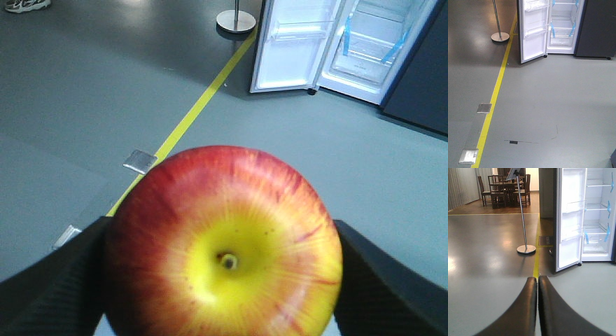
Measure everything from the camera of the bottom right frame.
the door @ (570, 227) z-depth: 1.68 meters
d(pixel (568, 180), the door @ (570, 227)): 0.44 meters
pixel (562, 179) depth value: 1.41 meters
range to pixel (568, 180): 1.47 meters
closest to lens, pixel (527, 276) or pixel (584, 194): pixel (584, 194)
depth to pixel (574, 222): 1.69 meters
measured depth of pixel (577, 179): 1.52 meters
